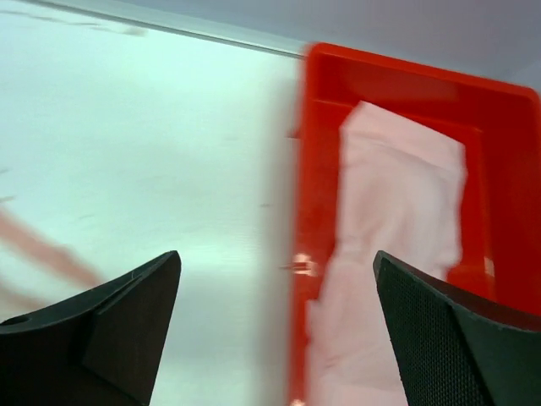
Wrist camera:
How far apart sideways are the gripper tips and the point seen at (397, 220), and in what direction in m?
right 0.130m
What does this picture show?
It shows a blurry view past two dark gripper fingers of a red bin holding a pale, crumpled, cloth-like item, next to a whitish surface.
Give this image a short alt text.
Gripper above red bin with pale material
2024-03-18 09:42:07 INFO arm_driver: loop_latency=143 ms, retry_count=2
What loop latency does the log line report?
The log line reports a loop latency of 143 ms.
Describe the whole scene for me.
A red, open-topped container sits on a pale, whitish surface, with a crumpled piece of light pink or white material inside it. Two dark gripper fingers reach in from the bottom of the view, and a blurry brownish shape lies at the left edge. The picture is quite blurred, and a greyish area runs along the top.
